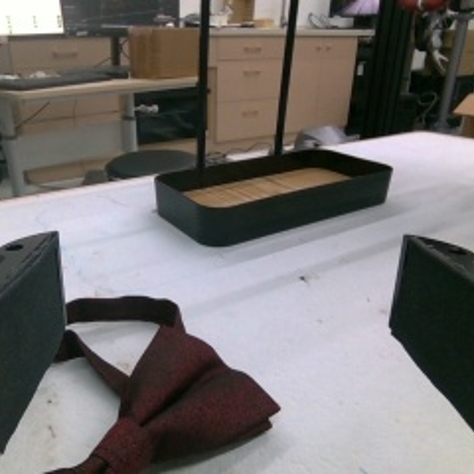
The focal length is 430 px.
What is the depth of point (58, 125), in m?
2.39
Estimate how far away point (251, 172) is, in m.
0.41
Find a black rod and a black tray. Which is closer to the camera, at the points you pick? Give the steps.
Black rod: pixel (285, 78), depth ≈ 41.0 cm
Black tray: pixel (253, 218), depth ≈ 30.8 cm
Depths: 30.8 < 41.0
Closer: black tray
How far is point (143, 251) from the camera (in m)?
0.30
